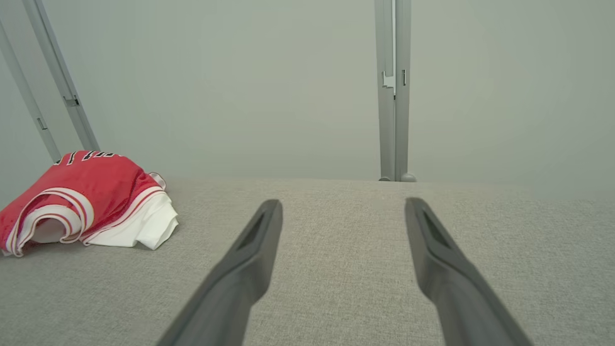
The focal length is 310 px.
The surface at column 366, row 308 sits 26.2 centimeters from the camera.
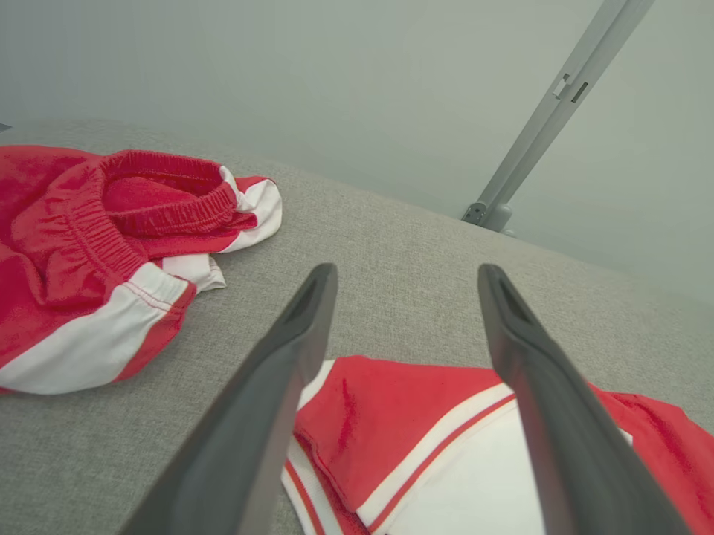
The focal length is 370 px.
The surface at column 262, row 445 sits 6.5 centimeters from the camera.
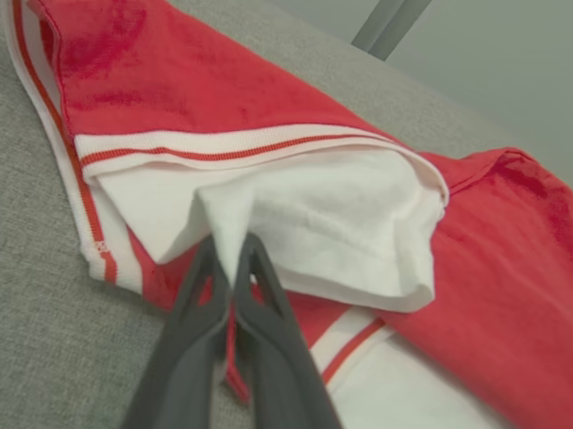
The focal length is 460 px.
The surface at column 215, row 139 sits 18.1 centimeters from the camera.
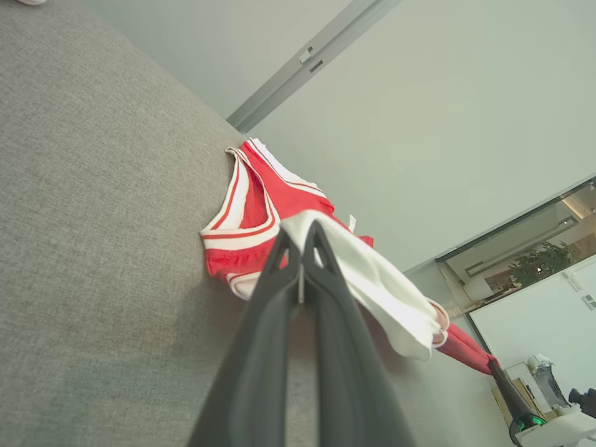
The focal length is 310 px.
The surface at column 73, row 200 sits 17.7 centimeters from the camera.
